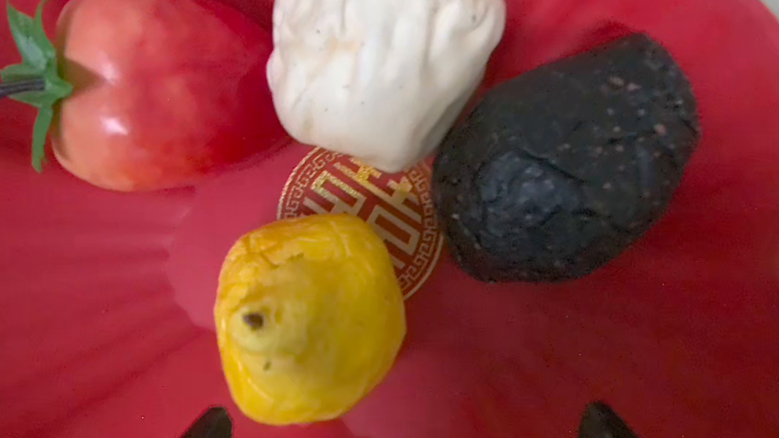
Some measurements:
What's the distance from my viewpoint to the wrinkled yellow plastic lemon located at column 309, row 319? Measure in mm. Maybe 125mm.
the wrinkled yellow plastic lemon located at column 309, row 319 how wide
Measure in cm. Probably around 5.3cm.
